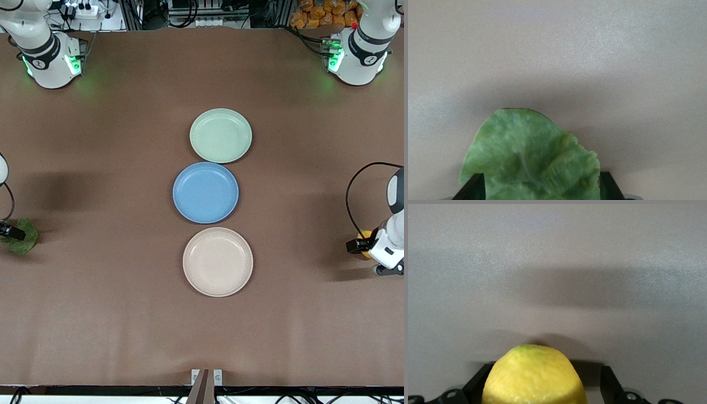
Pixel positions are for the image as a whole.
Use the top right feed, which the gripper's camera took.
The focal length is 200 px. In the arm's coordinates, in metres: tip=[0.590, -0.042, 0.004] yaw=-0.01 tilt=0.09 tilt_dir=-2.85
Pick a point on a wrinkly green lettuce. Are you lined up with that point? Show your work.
Wrinkly green lettuce: pixel (530, 169)
Going straight down, the gripper lands at: (543, 175)
Offset right in the image: about -0.010 m
Offset up in the image: about 0.005 m
Image right, in the arm's axes = (cos(yaw), sin(yaw)) = (cos(-0.01), sin(-0.01)) = (1.000, -0.010)
Image up, in the arm's axes = (-sin(yaw), cos(yaw)) = (0.010, 1.000)
Move = offset right * image right + offset up * image up = -0.010 * (1.000, -0.010) + 0.005 * (0.010, 1.000) = (-0.010, 0.005) m
New position = tip + move = (0.590, -0.042) + (-0.010, 0.005) = (0.580, -0.037) m
Distance to move = sqrt((-0.010)^2 + 0.005^2) = 0.011 m
Lined up (within 0.02 m)? 0.011 < 0.02, so yes
